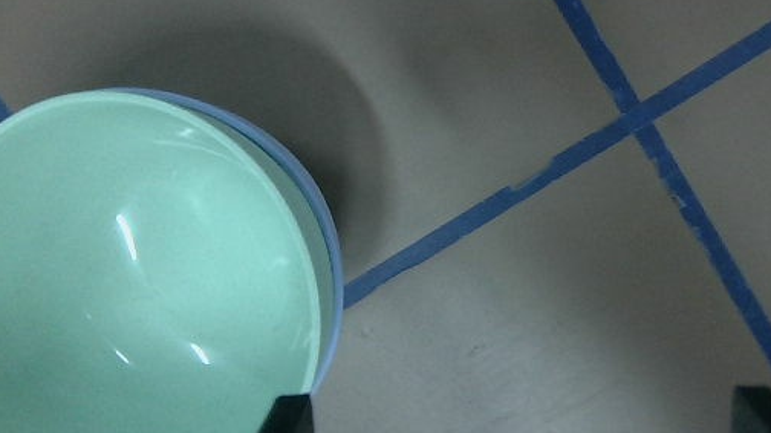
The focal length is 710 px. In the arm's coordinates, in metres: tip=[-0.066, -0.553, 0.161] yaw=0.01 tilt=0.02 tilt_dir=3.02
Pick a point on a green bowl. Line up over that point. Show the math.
Green bowl: at (147, 297)
Where the gripper would land: (500, 238)
Gap right in the image ≈ -0.160 m
Gap up in the image ≈ -0.021 m
Image right, in the arm's axes = (cos(yaw), sin(yaw)) = (cos(0.01), sin(0.01)) = (1.000, 0.010)
Image up, in the arm's axes = (-sin(yaw), cos(yaw)) = (-0.010, 1.000)
Move = gap right · image right + gap up · image up = -0.160 · (1.000, 0.010) + (-0.021) · (-0.010, 1.000) = (-0.160, -0.023) m
Goal = tip + move = (-0.066, -0.553) + (-0.160, -0.023) = (-0.226, -0.576) m
Length of the move = √((-0.160)² + (-0.023)²) = 0.162 m
Lined up to begin with (within 0.02 m)? 0.162 ≥ 0.02, so no
